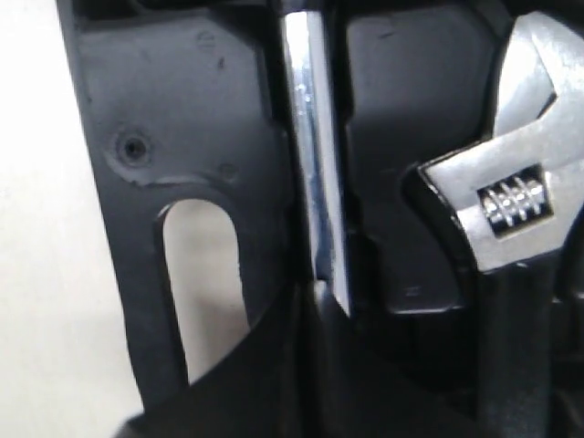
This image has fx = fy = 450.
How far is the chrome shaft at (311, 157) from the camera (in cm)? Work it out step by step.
Physical size ≈ 1.0 cm
Opposite edges: (298, 159), (337, 155)
Apparent size = √((337 − 298)² + (159 − 155)²) = 39 px
Distance from the camera = focal length × physical size / apparent size = 450 × 1.0 / 39 = 11.5 cm
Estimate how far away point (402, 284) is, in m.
0.121
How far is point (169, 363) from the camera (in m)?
0.128
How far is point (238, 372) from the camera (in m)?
0.072
